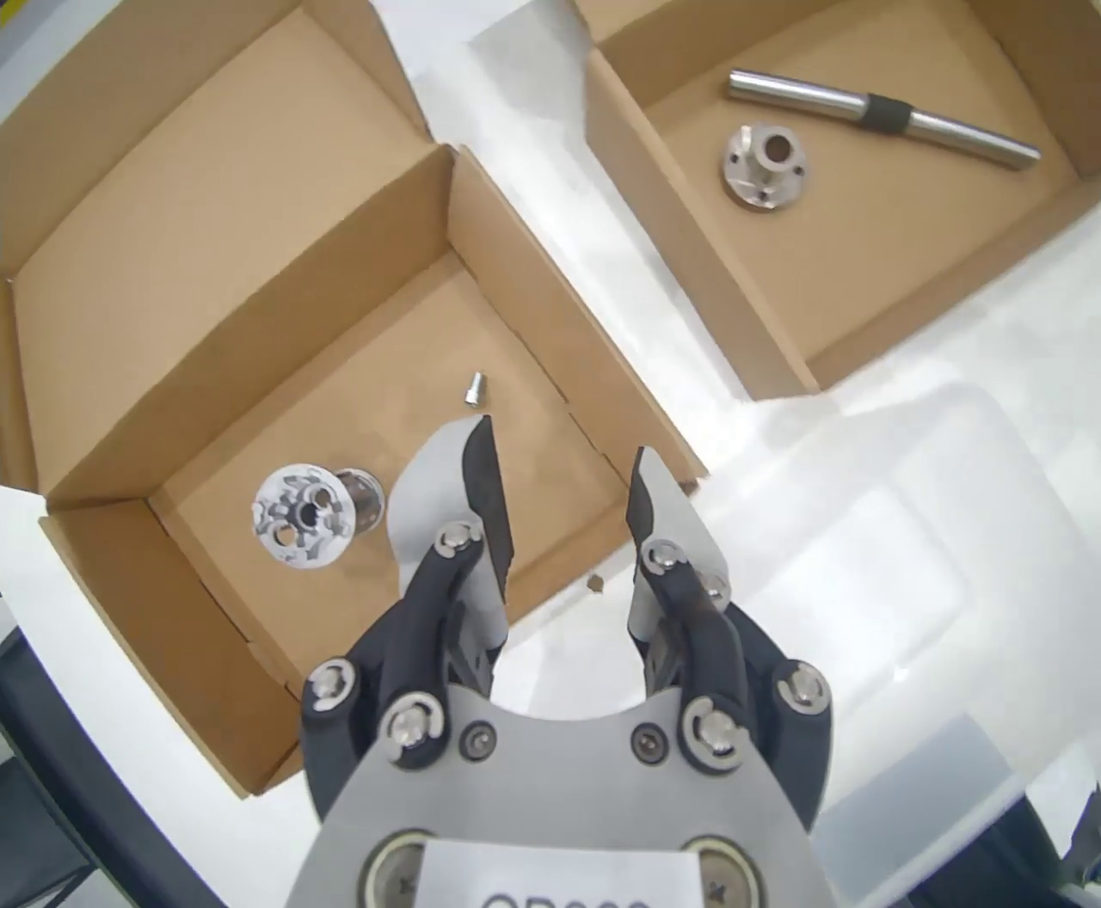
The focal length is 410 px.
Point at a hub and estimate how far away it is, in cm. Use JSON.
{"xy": [303, 517], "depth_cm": 23.0}
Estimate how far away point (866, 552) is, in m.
0.278
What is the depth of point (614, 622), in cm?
29.3
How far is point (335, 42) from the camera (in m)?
0.227
